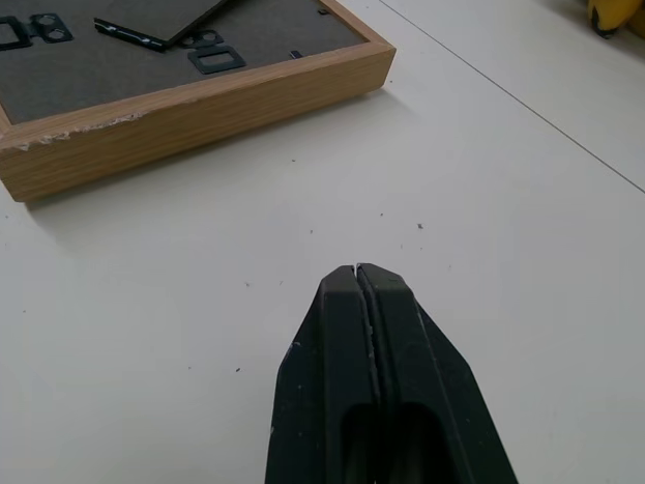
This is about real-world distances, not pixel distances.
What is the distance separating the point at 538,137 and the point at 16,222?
25.6 cm

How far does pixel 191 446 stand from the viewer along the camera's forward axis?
10.7 cm

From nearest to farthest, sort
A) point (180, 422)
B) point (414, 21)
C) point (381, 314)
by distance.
point (381, 314), point (180, 422), point (414, 21)

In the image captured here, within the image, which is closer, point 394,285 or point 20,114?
point 394,285

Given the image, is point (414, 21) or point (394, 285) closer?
point (394, 285)

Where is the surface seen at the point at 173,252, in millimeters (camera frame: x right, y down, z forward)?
(-52, 4, 142)

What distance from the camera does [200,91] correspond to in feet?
0.490

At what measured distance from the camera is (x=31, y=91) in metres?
0.137

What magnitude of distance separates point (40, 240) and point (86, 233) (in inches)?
0.55

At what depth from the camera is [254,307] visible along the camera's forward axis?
0.445 ft

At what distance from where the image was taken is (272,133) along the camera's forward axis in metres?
0.191

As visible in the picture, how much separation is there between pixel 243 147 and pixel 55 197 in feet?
0.251

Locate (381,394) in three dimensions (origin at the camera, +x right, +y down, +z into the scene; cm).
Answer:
(0.9, 2.3, 6.1)

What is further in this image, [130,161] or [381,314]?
[130,161]

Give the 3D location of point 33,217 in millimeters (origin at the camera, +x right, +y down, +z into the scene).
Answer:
(-101, -9, 139)

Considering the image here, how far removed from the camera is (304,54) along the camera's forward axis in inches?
7.21

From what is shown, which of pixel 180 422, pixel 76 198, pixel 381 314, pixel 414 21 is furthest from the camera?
pixel 414 21

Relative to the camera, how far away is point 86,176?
0.461ft

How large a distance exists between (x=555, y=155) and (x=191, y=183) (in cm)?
19.6

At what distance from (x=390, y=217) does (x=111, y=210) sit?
0.360ft

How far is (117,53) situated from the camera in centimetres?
15.9

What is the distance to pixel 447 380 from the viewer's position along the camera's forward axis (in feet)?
0.209

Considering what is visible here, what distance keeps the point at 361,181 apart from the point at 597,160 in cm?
15.1
